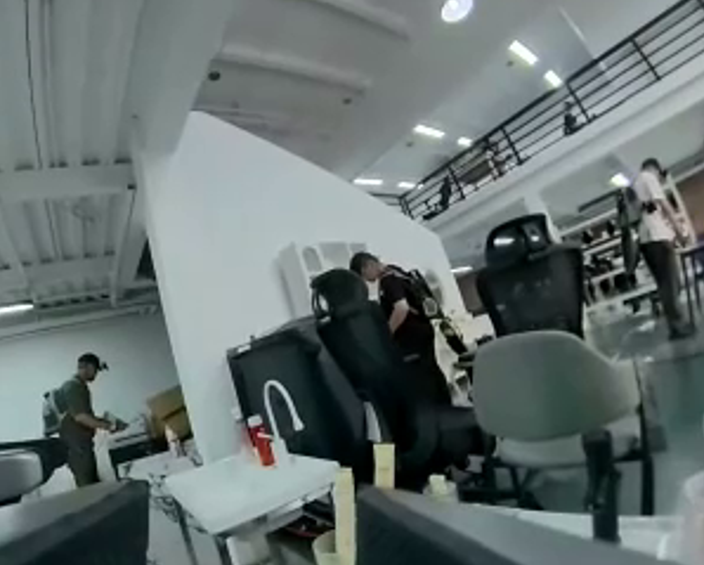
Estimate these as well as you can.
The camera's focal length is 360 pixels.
> The surface at [336, 166] or the surface at [98, 270]: which one is nearer the camera?
the surface at [98, 270]
> How far is the surface at [126, 360] from where the picture was taken?
12.8 ft
> What's the depth to the surface at [157, 117]?
5.5 ft
> Which is more close to camera, the surface at [36, 209] or the surface at [331, 95]?
the surface at [36, 209]
> Given 7 ft, is the surface at [201, 516] nearer the camera than that? Write 1 for yes and 0 for no.
1
> How far apart, point to point, are the surface at [201, 516] and the surface at [331, 95]?
23.4 ft
